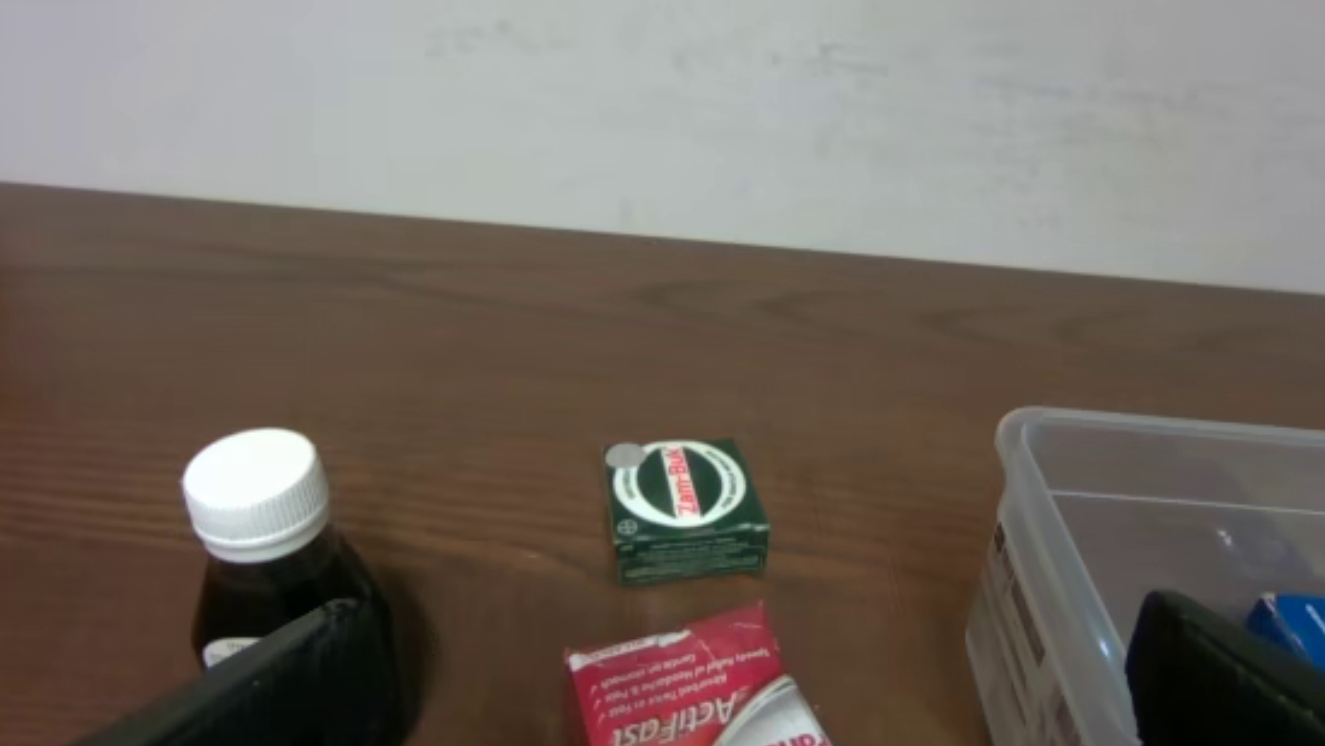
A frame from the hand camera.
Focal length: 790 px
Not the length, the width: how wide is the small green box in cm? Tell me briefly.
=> Best guess: 6.2 cm.
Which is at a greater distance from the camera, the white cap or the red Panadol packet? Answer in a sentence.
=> The red Panadol packet is the farther one.
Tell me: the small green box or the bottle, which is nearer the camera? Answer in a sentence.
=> The bottle is the nearer one.
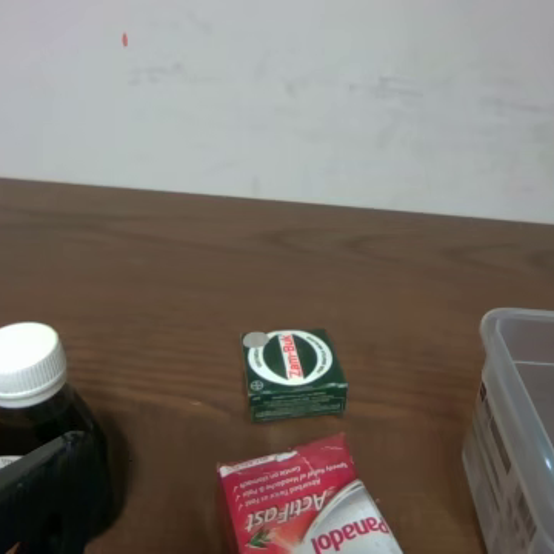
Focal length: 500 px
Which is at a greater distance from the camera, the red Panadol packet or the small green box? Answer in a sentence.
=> The small green box is the farther one.
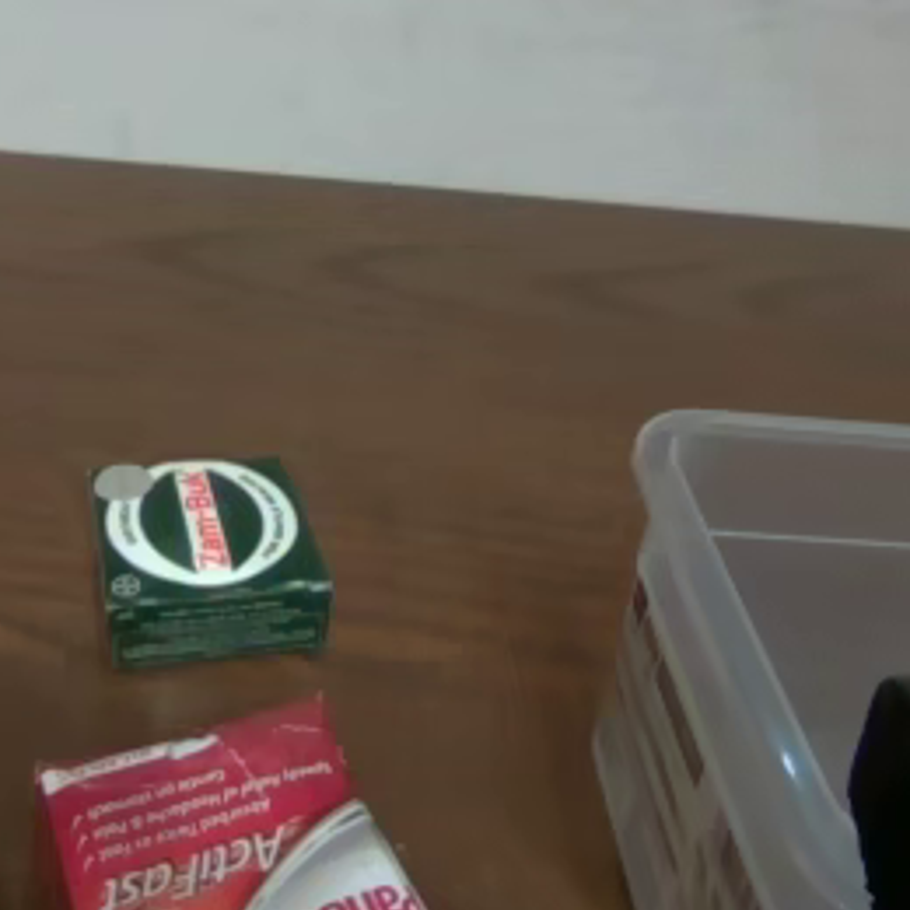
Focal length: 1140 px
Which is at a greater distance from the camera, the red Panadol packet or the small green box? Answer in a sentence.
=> The small green box is the farther one.
